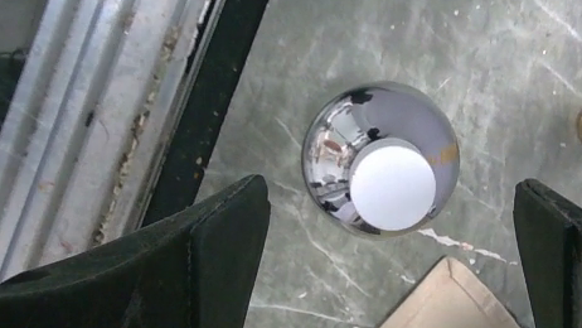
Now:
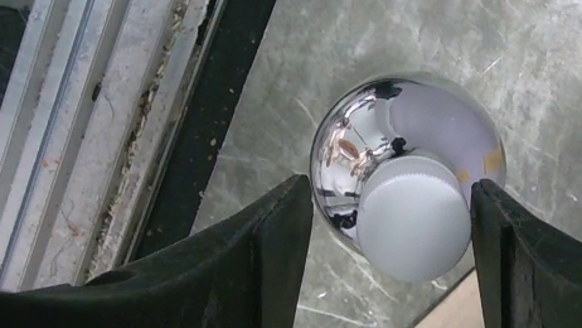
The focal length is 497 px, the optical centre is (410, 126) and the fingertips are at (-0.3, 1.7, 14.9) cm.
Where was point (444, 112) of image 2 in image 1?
[409, 113]
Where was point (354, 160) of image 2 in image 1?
[338, 154]
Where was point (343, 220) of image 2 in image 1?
[330, 205]
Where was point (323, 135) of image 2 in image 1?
[310, 140]
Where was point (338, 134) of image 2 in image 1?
[323, 136]
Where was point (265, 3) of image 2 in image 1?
[245, 35]
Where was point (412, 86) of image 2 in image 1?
[381, 92]
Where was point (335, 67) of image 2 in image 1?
[310, 88]
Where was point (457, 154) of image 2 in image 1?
[424, 145]
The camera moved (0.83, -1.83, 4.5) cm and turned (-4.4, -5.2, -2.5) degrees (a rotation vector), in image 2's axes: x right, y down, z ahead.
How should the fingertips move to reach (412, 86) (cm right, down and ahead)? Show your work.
Same point in image 1: (381, 92)
Lens distortion: small
Without the rotation = (381, 92) rotated by (4.4, 5.2, 2.5) degrees = (428, 53)
Shift in y = 53 - 86 = -33 px
Pixels from centre = 53 - 126 = -73 px
Depth = (focal length × move down - pixels from centre × move ahead) / shift = (497 × (-1.83) - (-73) × 4.5) / (-33) = (-909.51 - (-328.5)) / (-33) = -581.01 / (-33) = 17.6 cm
Right of the camera = (x - centre x) × depth / focal length = (412 - 410) × 17.6 / 497 = 0.1 cm
Down from the camera = (y - centre y) × depth / focal length = (86 - 126) × 17.6 / 497 = -1.4 cm
From the fingertips = (right, down, depth) - fingertips = (0.1, -1.4, 17.6) - (-0.3, 1.7, 14.9) = (0.4, -3.1, 2.7) cm
Between the fingers? no
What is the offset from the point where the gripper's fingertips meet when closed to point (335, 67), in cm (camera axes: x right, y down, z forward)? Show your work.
Same point in image 1: (310, 88)
Lens distortion: small
Without the rotation = (310, 88) rotated by (4.4, 5.2, 2.5) degrees = (358, 47)
Shift in x = 358 - 335 = 23 px
Pixels from centre = 358 - 410 = -52 px
Depth = (focal length × move right - pixels from centre × move ahead) / shift = (497 × 0.83 - (-52) × 4.5) / 23 = (412.51 - (-234)) / 23 = 646.51 / 23 = 28.1 cm
Right of the camera = (x - centre x) × depth / focal length = (335 - 410) × 28.1 / 497 = -4.2 cm
Down from the camera = (y - centre y) × depth / focal length = (67 - 126) × 28.1 / 497 = -3.3 cm
From the fingertips = (right, down, depth) - fingertips = (-4.2, -3.3, 28.1) - (-0.3, 1.7, 14.9) = (-3.9, -5.0, 13.2) cm
Between the fingers? no
